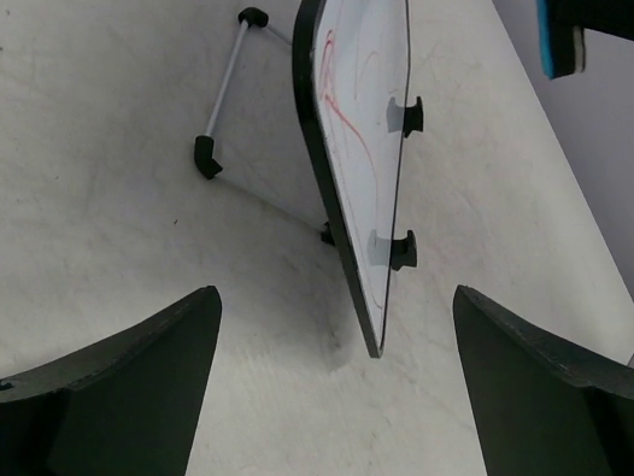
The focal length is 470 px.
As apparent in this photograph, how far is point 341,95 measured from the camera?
15.9 cm

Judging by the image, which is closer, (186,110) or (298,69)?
(298,69)

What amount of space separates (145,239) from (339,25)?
14.4 centimetres

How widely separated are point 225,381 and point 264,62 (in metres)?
0.228

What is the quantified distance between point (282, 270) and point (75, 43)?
165 mm

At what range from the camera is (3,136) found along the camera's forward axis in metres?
0.215

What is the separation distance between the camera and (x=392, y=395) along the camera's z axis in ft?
1.010

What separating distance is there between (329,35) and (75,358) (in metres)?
0.109

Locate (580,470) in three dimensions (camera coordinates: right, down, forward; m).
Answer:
(0.041, 0.036, 0.070)

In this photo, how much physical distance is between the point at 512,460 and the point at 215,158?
233 mm

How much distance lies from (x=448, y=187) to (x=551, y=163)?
1.092ft

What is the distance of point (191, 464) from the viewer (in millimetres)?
213

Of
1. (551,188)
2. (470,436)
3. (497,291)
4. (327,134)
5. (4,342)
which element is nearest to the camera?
(327,134)

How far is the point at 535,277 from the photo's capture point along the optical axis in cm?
51.4

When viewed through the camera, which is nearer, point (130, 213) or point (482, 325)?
point (482, 325)

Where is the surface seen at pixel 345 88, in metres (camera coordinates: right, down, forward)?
(0.010, -0.052, 0.165)

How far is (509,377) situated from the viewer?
101mm

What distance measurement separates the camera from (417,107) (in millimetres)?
407

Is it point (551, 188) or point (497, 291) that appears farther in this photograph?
point (551, 188)

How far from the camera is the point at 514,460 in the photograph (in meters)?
0.098

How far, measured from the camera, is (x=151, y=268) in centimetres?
23.5

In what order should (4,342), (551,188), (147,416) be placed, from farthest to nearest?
(551,188) > (4,342) > (147,416)

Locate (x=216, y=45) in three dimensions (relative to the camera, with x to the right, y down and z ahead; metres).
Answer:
(-0.068, -0.130, 0.323)
